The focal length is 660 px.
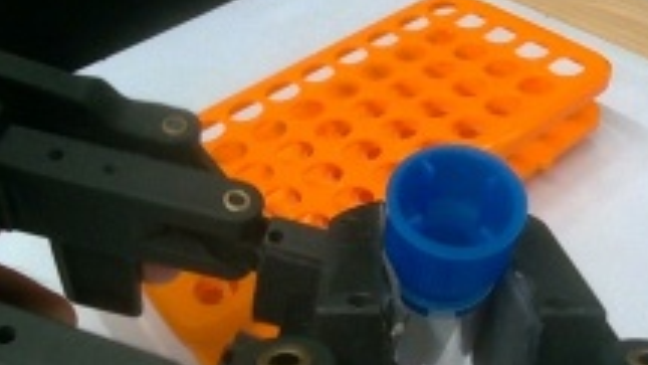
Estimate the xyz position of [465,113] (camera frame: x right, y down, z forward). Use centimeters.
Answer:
(6.7, -3.2, 30.6)

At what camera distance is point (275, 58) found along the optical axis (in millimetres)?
460

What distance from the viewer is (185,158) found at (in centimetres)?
14.0

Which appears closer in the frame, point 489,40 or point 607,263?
point 607,263

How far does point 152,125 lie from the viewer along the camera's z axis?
138 mm

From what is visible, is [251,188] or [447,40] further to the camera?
[447,40]

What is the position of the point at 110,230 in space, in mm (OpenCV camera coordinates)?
(-42, 10, 132)

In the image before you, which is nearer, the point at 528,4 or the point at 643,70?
the point at 643,70

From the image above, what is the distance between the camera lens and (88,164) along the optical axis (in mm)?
126

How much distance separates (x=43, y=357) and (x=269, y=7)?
1.471ft

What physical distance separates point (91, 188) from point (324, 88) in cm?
22.4

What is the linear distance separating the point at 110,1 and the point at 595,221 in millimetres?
918

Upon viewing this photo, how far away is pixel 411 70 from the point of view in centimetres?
33.9

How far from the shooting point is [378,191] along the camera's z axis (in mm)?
278

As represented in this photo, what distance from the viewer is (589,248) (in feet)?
0.97

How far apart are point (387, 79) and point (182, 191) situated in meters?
0.22

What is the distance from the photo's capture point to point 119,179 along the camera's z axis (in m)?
0.13
